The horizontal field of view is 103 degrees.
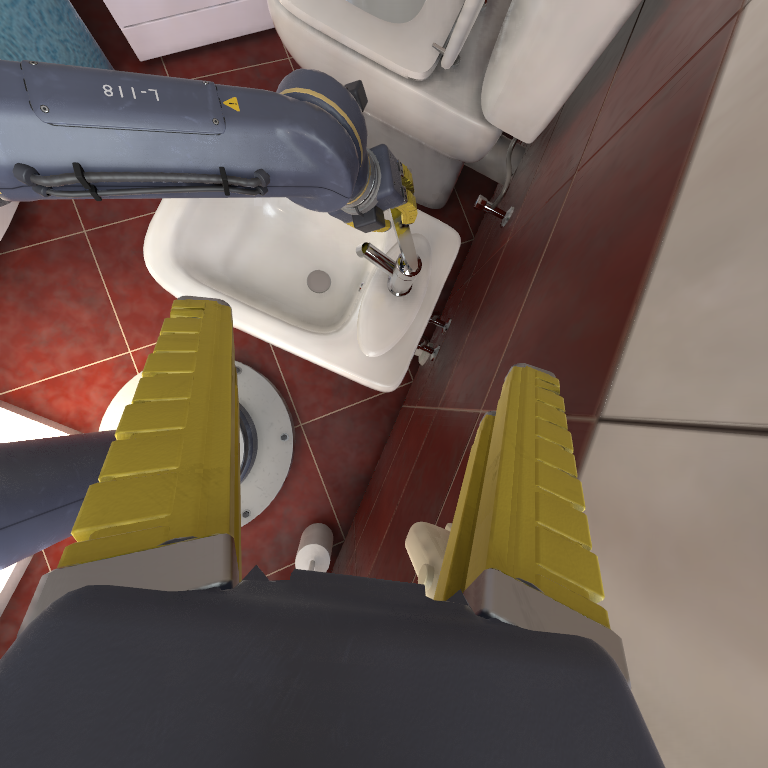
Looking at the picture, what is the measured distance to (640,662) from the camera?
0.474 ft

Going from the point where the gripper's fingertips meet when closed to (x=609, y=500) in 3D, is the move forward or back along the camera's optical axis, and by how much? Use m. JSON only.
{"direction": "forward", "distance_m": 0.047}

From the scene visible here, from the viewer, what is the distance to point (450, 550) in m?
0.10

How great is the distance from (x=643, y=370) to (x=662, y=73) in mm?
404

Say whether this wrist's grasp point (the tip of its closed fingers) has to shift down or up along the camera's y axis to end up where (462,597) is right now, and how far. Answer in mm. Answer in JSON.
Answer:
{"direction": "down", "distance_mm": 45}

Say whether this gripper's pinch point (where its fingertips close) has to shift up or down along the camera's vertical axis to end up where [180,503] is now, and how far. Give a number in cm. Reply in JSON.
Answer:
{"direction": "down", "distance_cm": 2.9}

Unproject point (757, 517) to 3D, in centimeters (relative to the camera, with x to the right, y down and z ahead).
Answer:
(15.7, 5.6, 12.8)

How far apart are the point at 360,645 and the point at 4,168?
333 mm

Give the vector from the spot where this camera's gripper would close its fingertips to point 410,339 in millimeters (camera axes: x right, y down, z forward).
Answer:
(61, -87, 490)

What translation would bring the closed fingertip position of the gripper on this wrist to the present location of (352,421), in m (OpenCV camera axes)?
(-0.097, 0.128, 0.853)

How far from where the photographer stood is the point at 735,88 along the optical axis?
240mm

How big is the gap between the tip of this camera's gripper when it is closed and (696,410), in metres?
0.18

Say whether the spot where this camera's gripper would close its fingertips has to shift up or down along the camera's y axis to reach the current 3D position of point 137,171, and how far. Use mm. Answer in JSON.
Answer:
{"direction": "up", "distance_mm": 148}

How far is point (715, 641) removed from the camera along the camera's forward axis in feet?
0.41

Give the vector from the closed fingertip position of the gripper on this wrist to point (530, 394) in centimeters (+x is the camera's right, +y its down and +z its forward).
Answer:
(6.3, 1.0, -2.9)

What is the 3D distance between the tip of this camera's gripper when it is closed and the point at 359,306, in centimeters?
50.9

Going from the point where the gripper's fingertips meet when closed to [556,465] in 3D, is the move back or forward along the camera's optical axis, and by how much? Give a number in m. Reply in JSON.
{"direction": "back", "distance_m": 0.058}

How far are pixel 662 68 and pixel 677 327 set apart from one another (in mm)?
392

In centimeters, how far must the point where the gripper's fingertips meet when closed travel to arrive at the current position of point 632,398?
18.7

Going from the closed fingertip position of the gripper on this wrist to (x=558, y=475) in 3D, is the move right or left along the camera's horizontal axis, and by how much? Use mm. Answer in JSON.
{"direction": "right", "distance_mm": 55}
